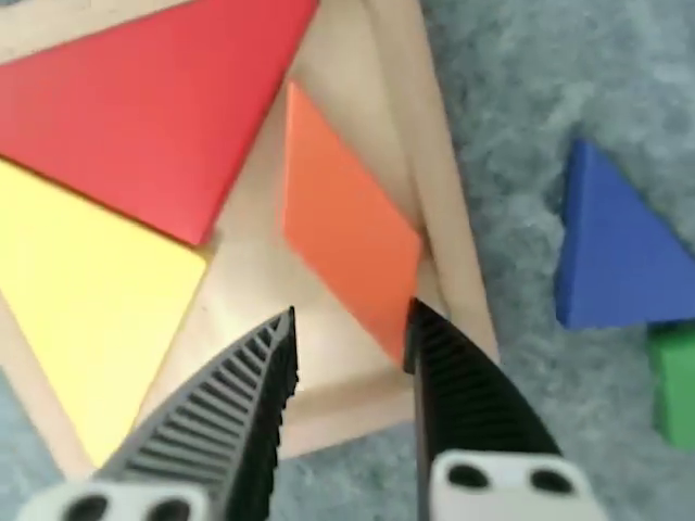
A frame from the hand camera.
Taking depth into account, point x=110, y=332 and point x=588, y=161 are 12.2 centimetres apart.
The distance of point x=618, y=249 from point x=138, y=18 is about 12.2 centimetres.
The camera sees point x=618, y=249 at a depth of 12.3 centimetres.
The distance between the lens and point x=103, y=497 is 6.9 centimetres.
